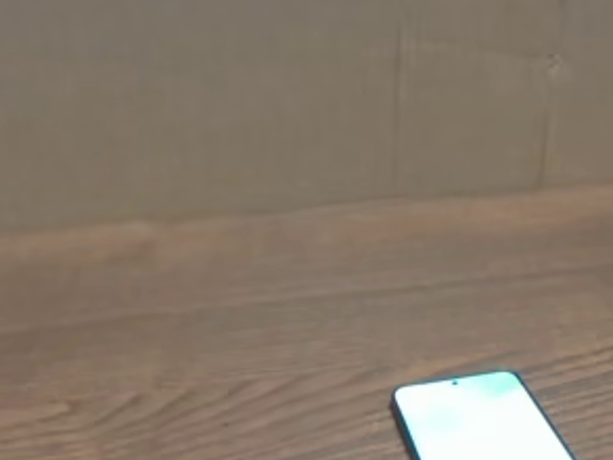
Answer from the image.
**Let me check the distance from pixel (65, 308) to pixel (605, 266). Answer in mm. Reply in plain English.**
They're about 398mm apart.

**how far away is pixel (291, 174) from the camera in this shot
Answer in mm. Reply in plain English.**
622mm.

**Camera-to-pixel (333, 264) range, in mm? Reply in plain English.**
Depth: 529mm.

